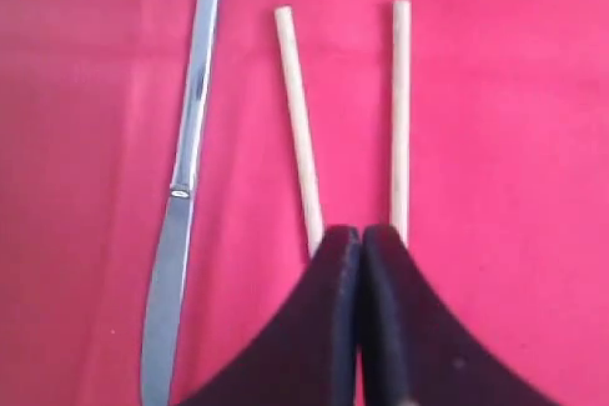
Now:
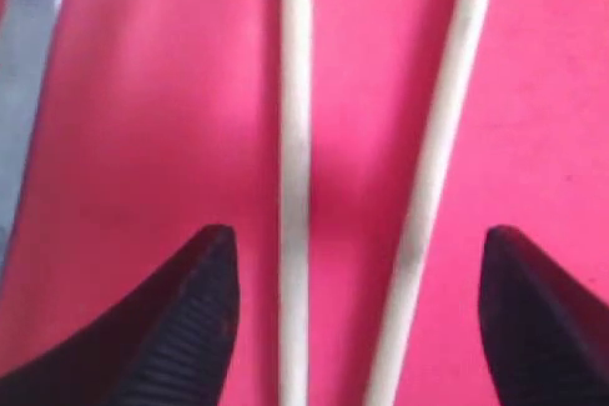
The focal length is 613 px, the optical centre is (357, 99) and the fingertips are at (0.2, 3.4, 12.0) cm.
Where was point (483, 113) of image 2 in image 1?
[420, 238]
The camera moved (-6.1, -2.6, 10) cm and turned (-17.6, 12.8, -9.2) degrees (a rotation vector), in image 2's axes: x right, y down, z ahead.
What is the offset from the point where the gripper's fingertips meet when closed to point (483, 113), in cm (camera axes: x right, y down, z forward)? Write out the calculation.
Match in image 1: (420, 238)
Lens distortion: small
Without the rotation = (420, 238) rotated by (17.6, -12.8, 9.2) degrees = (274, 45)
Parallax in x = 274 - 483 = -209 px
Pixels from centre = 274 - 357 = -83 px
Depth = (focal length · move right - pixels from centre · move ahead) / parallax = (613 · (-6.1) - (-83) · 10) / (-209) = (-3739.3 - (-830)) / (-209) = -2909.3 / (-209) = 13.9 cm
Right of the camera = (x - centre x) · depth / focal length = (483 - 357) · 13.9 / 613 = 2.9 cm
Down from the camera = (y - centre y) · depth / focal length = (113 - 99) · 13.9 / 613 = 0.3 cm
Offset = (right, down, depth) - fingertips = (2.9, 0.3, 13.9) - (0.2, 3.4, 12.0) = (2.7, -3.1, 1.9) cm
If I closed now, would that point be between the fingertips? no
